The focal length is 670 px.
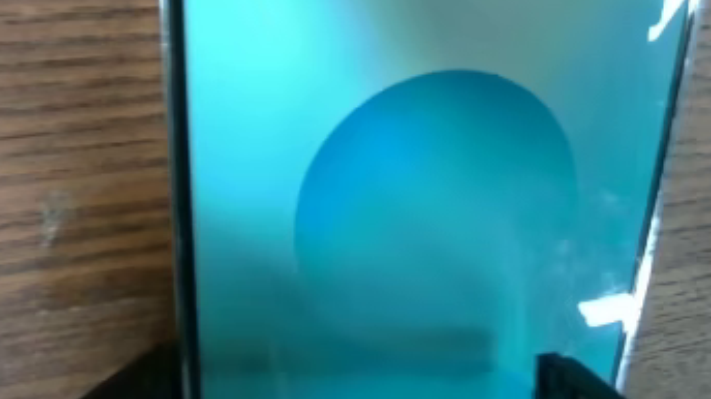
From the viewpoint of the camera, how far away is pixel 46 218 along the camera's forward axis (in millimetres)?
85

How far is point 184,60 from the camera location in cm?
7.5

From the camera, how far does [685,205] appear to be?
113mm

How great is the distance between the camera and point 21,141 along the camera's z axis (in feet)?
0.266

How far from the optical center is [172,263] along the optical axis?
92 millimetres

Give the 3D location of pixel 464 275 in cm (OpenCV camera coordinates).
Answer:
(1.5, 1.1, 9.5)

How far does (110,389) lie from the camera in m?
0.081

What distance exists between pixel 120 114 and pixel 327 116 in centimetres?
2.6

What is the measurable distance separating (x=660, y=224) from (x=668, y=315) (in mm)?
20

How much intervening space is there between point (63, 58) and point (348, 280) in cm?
4.5

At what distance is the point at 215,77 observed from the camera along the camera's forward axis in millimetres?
76

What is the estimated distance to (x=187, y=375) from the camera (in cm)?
9.2

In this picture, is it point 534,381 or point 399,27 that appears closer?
point 399,27

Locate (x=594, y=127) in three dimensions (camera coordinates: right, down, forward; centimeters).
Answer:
(3.3, -1.0, 9.1)

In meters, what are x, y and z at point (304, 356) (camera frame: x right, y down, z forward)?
(-0.007, 0.021, 0.094)

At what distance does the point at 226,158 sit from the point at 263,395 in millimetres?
36

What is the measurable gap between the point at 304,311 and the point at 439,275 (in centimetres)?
1.9

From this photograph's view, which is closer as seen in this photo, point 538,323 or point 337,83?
point 337,83

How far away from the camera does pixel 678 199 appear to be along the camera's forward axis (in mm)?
113

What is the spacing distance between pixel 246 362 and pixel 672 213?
7.4 centimetres

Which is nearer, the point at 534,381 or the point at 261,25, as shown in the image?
the point at 261,25
